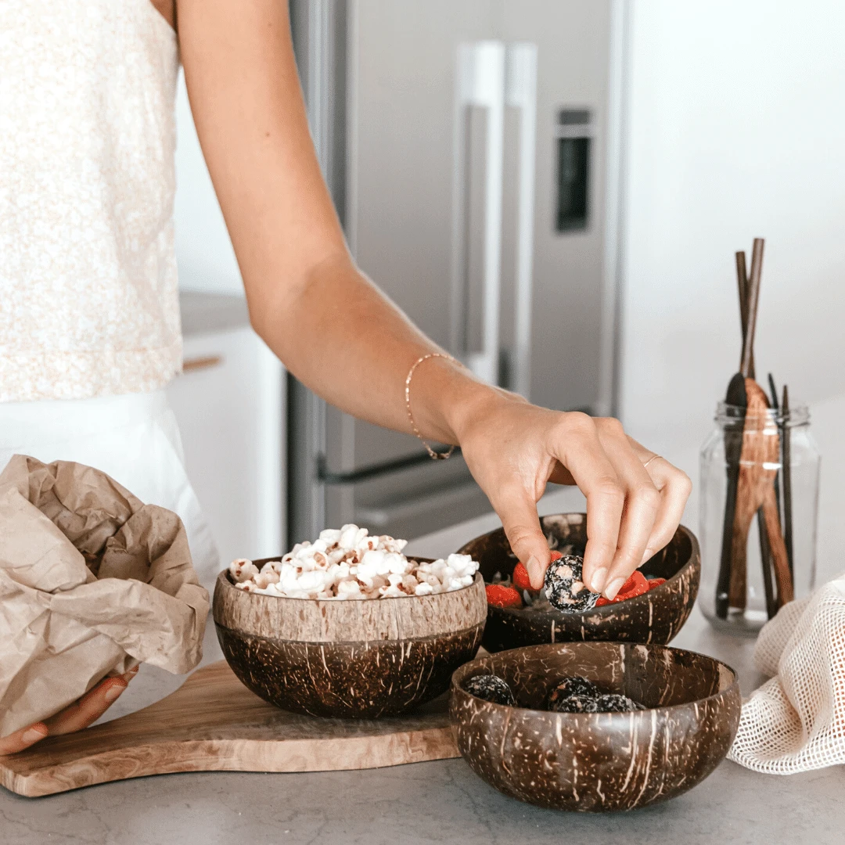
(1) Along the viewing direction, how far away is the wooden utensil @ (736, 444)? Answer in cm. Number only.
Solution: 105.5
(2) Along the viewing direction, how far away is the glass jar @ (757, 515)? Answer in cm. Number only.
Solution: 105.2
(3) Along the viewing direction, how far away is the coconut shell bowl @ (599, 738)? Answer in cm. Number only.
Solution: 76.2
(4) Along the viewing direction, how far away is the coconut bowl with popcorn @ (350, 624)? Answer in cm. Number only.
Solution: 82.7
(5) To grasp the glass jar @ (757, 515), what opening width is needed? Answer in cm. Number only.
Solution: 7.0
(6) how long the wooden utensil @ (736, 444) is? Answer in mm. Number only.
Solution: 226
